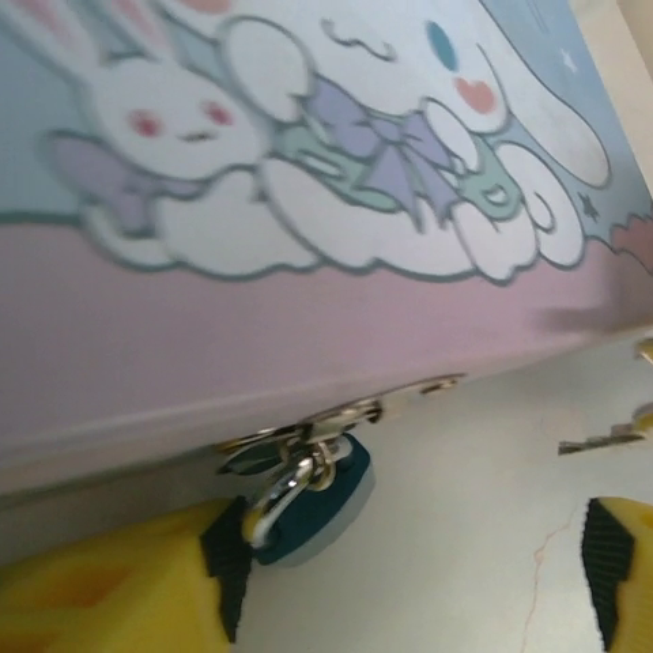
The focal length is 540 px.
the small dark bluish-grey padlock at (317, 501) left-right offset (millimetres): 18 to the left
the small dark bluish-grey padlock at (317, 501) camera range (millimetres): 97
